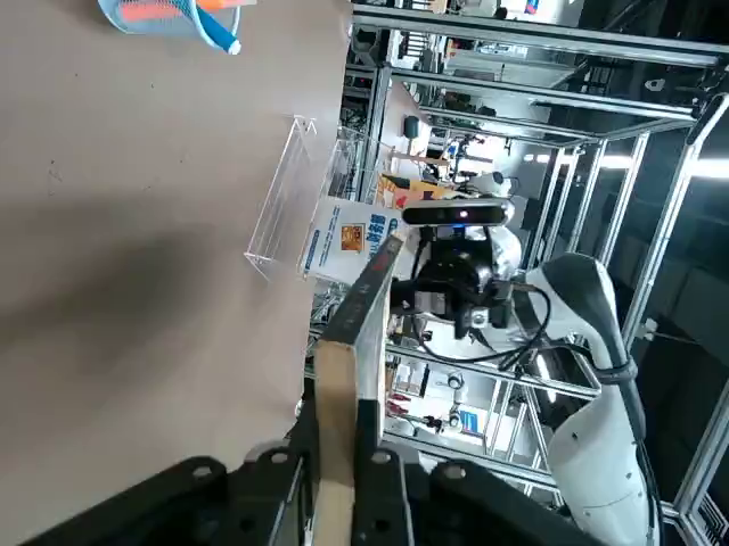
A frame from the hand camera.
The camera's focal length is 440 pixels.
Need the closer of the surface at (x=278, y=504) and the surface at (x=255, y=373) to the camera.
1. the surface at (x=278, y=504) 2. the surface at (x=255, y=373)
1. the surface at (x=278, y=504)
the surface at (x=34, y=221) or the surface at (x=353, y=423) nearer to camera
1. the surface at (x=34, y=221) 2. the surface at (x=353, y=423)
2. the surface at (x=353, y=423)
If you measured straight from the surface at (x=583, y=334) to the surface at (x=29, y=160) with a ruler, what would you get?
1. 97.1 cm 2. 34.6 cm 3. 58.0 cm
3. 58.0 cm
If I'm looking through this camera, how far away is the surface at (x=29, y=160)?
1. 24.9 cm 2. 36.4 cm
2. 36.4 cm
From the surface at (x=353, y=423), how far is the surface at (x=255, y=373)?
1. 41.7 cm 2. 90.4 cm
2. 90.4 cm
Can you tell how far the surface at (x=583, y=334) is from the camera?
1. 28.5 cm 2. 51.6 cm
2. 51.6 cm
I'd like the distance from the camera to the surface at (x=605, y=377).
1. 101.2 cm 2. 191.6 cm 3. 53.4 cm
3. 53.4 cm
